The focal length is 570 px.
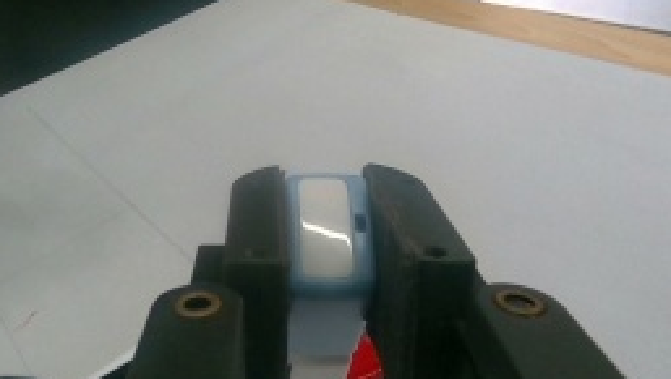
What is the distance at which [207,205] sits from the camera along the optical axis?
1.071 ft

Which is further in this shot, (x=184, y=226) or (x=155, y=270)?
(x=184, y=226)

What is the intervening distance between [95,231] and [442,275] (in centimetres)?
28.9

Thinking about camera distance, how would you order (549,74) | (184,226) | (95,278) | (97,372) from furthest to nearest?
(549,74) > (184,226) > (95,278) > (97,372)

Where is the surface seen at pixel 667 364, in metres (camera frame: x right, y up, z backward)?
(0.121, -0.064, -0.223)

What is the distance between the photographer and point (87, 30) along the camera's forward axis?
1151 mm

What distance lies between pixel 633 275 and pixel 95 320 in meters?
0.245

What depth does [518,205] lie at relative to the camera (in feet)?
0.983

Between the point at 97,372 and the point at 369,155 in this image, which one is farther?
the point at 369,155

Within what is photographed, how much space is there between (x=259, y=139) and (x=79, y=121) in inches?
6.20

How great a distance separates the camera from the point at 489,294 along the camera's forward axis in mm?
76

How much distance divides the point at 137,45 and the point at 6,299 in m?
0.311

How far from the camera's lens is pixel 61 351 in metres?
0.252

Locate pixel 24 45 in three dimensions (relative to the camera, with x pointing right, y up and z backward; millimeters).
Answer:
(-631, 292, -1084)

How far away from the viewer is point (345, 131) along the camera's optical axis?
371 millimetres

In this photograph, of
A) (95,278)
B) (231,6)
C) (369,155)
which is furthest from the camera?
(231,6)

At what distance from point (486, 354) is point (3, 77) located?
125.3cm

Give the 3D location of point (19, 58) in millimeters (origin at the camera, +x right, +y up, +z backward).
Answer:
(-644, 267, -1088)

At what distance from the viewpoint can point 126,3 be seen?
1184 mm

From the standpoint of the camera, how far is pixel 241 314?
2.72 inches

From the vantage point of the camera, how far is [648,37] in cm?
46.4

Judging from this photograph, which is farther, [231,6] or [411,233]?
[231,6]

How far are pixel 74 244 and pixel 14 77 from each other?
97.0cm
